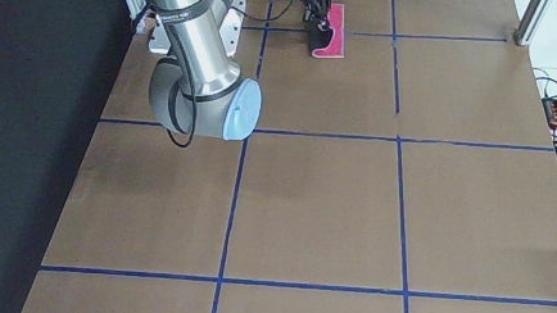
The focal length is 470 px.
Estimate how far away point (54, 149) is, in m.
1.23
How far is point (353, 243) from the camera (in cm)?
107.2
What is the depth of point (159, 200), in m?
1.13
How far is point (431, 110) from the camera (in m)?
1.30
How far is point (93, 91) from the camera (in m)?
1.43
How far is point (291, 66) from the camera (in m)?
1.40
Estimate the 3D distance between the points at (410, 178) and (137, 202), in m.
0.66
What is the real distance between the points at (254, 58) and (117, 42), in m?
0.50
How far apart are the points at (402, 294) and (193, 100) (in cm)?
58.8
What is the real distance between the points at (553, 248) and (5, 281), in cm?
123.9
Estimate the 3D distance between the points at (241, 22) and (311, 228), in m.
0.72
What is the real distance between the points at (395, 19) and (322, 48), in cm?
27.9
